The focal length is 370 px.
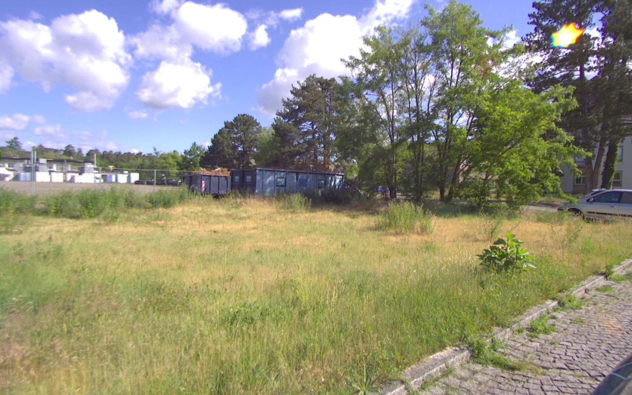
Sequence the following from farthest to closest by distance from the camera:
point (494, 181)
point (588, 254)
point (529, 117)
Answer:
point (494, 181) → point (529, 117) → point (588, 254)

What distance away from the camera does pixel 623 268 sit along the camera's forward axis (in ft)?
23.7

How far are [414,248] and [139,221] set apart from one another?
339 inches

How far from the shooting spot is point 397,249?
8.01 metres

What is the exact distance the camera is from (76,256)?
665cm

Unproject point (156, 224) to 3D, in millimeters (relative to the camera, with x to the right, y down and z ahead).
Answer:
(-4920, 800, 11656)

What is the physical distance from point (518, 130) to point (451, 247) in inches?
442

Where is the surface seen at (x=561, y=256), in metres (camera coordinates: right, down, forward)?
(4.79, 1.11, 7.23)

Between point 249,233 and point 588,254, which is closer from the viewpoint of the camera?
point 588,254

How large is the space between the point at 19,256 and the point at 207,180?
1918cm

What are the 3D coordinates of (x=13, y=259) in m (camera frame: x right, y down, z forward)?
(-4.30, 0.84, 5.41)

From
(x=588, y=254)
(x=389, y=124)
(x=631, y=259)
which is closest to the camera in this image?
(x=588, y=254)

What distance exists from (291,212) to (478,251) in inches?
326

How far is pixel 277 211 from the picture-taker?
15.7m

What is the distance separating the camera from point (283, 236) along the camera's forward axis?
30.5ft

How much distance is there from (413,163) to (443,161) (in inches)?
69.5

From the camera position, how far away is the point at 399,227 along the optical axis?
1089 centimetres

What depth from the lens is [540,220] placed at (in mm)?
14806

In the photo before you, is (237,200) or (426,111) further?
(426,111)

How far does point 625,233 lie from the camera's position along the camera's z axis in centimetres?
998

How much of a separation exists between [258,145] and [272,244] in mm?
66673

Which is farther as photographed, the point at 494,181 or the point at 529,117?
the point at 494,181

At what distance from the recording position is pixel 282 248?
811cm
